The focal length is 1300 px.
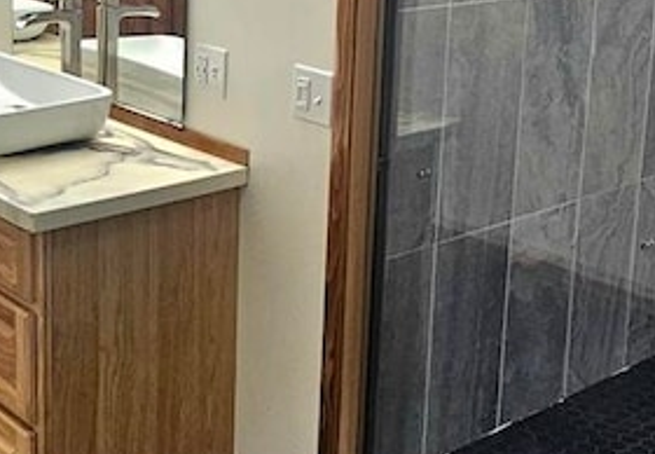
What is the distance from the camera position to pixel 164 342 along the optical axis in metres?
2.80

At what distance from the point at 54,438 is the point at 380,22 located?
1.07 m

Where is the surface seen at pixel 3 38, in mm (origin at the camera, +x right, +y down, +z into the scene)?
(-914, -531, 3607)

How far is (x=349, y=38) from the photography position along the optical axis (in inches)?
98.6

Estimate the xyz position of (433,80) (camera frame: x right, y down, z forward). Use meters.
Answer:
(0.23, -0.32, 2.84)

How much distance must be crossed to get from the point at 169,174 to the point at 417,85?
56cm

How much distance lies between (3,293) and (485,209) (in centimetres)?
118

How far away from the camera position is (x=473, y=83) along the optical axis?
3.00 metres

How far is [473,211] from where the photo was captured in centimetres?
312

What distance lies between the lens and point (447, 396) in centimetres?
321

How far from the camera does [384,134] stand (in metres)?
2.65

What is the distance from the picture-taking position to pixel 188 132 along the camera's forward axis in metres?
2.96

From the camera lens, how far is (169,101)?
3027 millimetres

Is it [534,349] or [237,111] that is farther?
[534,349]

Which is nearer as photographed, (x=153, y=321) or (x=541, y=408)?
(x=153, y=321)

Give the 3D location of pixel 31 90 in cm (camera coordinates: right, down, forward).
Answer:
(-76, -35, 330)

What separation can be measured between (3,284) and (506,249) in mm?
1262

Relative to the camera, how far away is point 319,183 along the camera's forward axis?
2.66 metres

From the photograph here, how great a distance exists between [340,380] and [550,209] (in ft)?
2.86

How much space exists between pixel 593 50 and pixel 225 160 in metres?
1.04
